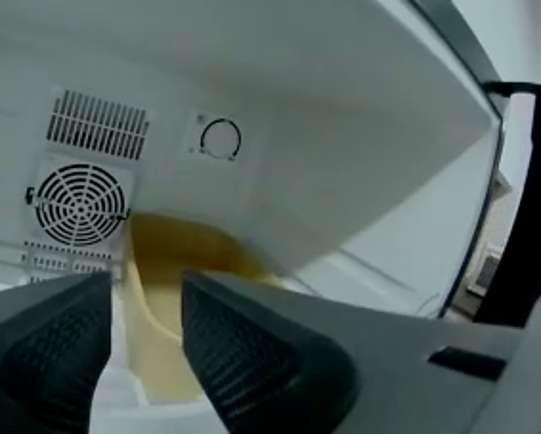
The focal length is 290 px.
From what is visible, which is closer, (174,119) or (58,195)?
(58,195)

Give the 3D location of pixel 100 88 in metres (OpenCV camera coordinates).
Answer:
(-0.141, -0.107, 0.201)

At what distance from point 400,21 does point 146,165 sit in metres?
0.236

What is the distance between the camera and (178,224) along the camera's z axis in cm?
29.1

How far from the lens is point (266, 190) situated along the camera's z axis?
1.042ft

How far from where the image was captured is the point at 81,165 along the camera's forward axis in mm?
210

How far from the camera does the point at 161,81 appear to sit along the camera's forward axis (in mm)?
231

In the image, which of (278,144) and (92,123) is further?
(278,144)

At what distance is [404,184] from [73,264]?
10.65 inches

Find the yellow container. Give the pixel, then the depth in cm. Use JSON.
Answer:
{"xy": [199, 249], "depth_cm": 30.6}

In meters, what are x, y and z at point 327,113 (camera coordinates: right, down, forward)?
(0.054, -0.087, 0.257)

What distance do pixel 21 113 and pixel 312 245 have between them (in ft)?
0.907

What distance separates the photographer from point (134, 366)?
16.0 cm

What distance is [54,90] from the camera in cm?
17.7

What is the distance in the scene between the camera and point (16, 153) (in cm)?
17.6

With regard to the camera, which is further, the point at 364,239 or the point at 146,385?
the point at 364,239

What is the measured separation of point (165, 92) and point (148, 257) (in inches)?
6.51

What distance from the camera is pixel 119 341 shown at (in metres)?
0.173
